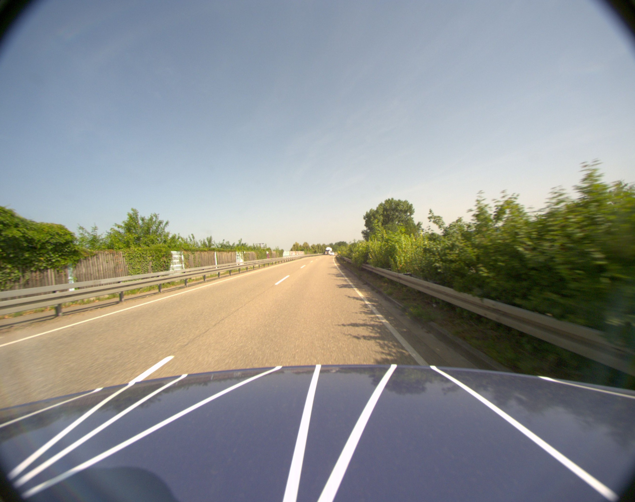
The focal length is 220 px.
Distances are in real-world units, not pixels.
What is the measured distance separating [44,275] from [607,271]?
1423 cm

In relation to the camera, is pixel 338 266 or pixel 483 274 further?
pixel 338 266

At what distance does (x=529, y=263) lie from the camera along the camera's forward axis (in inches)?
99.0

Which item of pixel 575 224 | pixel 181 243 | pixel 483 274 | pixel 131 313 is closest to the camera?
pixel 575 224

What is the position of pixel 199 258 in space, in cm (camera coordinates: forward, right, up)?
(1861, -992, -40)

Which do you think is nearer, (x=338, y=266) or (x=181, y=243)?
(x=181, y=243)

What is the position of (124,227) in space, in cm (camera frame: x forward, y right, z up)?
(1549, -1349, 178)

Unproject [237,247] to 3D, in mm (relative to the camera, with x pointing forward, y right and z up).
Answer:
(29163, -10582, 762)

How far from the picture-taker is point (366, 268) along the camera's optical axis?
12.4m

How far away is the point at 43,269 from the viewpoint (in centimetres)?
816

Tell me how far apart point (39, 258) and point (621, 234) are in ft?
47.0

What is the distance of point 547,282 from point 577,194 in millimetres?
1134

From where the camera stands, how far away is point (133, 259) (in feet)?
39.5

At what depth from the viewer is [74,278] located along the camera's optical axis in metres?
9.23

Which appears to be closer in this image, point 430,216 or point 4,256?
point 430,216

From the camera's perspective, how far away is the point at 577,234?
2.30 m

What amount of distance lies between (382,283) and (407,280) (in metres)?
2.65

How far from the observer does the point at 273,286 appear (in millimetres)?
11277

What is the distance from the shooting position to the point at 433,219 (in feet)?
18.8

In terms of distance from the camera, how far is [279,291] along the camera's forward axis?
960cm

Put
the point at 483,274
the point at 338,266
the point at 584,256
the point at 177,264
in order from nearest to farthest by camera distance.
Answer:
the point at 584,256 < the point at 483,274 < the point at 177,264 < the point at 338,266

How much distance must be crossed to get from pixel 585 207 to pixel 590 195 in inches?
5.1

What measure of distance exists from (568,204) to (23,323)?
12804 millimetres
